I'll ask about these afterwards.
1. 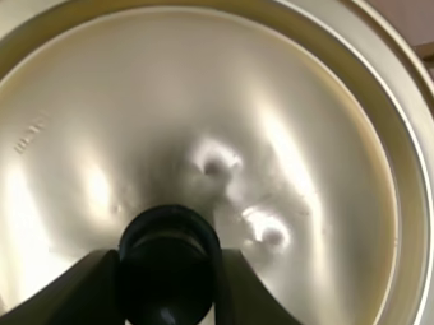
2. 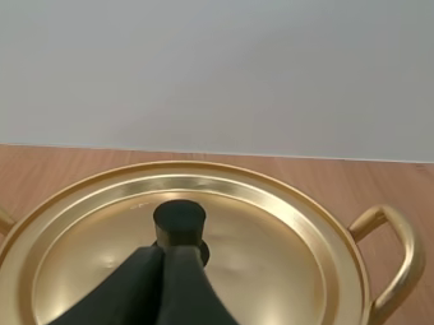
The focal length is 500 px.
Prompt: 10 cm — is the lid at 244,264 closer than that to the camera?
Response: no

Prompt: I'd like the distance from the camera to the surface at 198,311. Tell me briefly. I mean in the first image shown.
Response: Estimated at 11.9 cm.

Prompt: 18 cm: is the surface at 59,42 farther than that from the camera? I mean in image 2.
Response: yes

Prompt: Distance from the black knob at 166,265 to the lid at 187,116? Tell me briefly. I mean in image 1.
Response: About 5.0 cm.

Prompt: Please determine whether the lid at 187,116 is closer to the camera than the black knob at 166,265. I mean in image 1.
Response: no

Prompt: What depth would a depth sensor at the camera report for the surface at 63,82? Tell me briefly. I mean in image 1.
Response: Depth: 14.8 cm.

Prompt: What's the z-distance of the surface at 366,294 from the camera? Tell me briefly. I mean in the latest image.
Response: It's about 21.3 cm away.

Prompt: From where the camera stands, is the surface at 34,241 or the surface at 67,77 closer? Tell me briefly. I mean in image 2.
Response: The surface at 34,241 is nearer the lens.

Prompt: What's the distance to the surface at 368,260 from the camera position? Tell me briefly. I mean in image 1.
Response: Around 15.1 cm.

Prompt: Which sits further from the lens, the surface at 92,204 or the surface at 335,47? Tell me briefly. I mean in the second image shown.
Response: The surface at 335,47.

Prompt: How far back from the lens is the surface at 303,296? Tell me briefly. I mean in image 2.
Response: It's about 21.8 cm away.

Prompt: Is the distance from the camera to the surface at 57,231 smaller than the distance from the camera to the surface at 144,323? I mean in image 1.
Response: no

